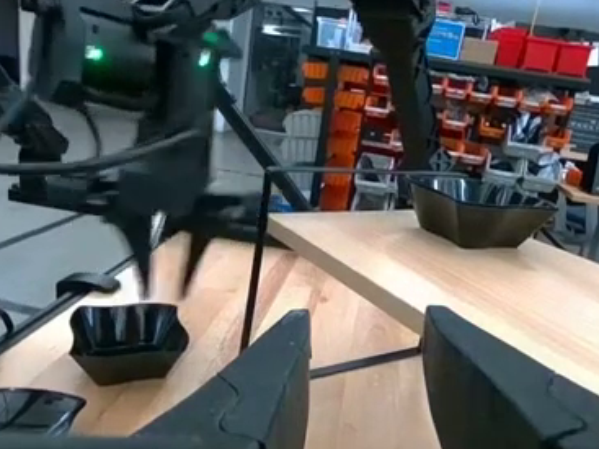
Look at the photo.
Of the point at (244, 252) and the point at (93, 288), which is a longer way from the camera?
the point at (244, 252)

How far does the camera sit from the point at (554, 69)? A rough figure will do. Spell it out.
two hundred fourteen centimetres

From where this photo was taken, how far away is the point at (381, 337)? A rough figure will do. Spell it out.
fifty-four centimetres

